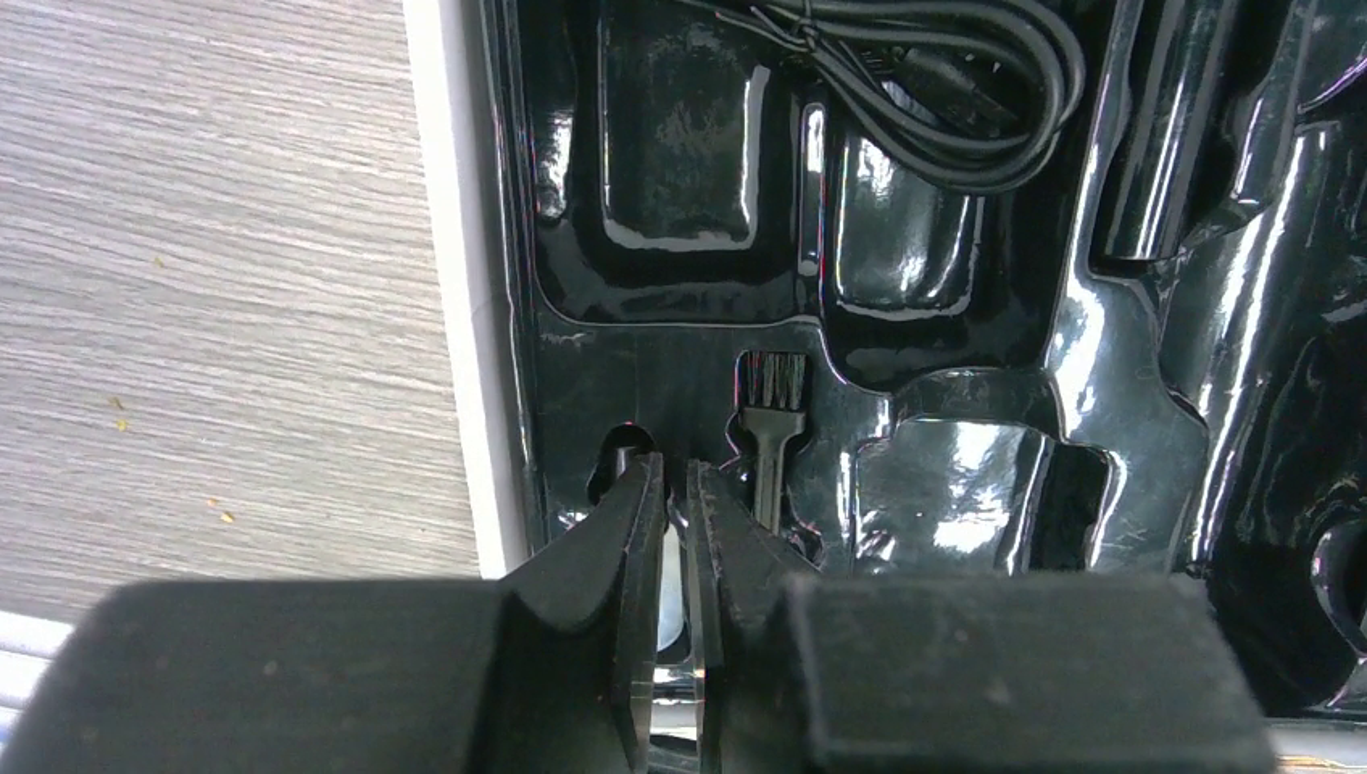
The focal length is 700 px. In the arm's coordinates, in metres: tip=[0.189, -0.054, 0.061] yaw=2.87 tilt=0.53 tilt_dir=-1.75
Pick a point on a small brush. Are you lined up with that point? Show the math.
Small brush: at (772, 411)
Spot straight below the gripper: (681, 390)
Offset right in the picture ~ 0.021 m
Offset up in the picture ~ 0.015 m, after correcting for the viewing angle (in raw pixels, the point is below the landing spot)
Picture right, in the arm's axes = (cos(yaw), sin(yaw)) = (cos(2.87), sin(2.87)) = (-0.963, 0.268)
Picture up, in the arm's axes = (-sin(yaw), cos(yaw)) = (-0.268, -0.963)
Move = offset right * picture right + offset up * picture up = 0.021 * (-0.963, 0.268) + 0.015 * (-0.268, -0.963) = (-0.024, -0.009) m
Goal = tip + move = (0.189, -0.054) + (-0.024, -0.009) = (0.165, -0.063) m
Length of the move = sqrt((-0.024)**2 + (-0.009)**2) = 0.026 m
Lined up (within 0.02 m)? 0.026 >= 0.02, so no
